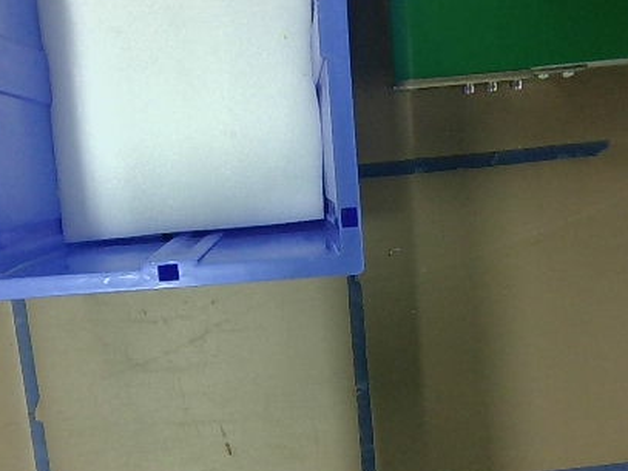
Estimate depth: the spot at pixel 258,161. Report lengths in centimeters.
51.3
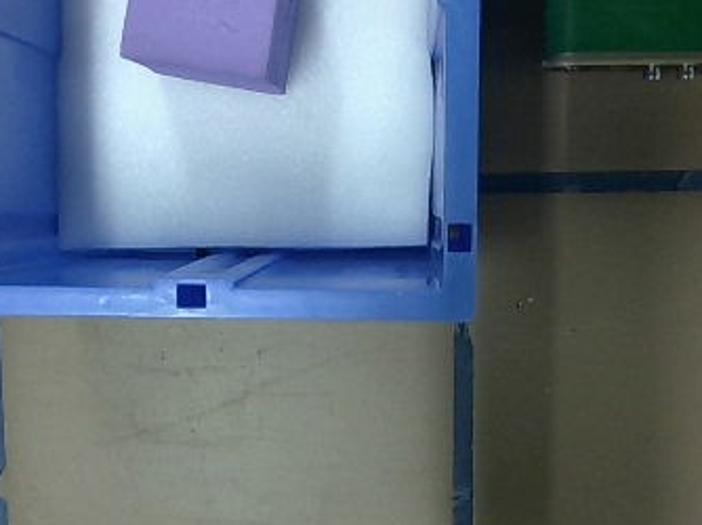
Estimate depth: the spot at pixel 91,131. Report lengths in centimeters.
49.6
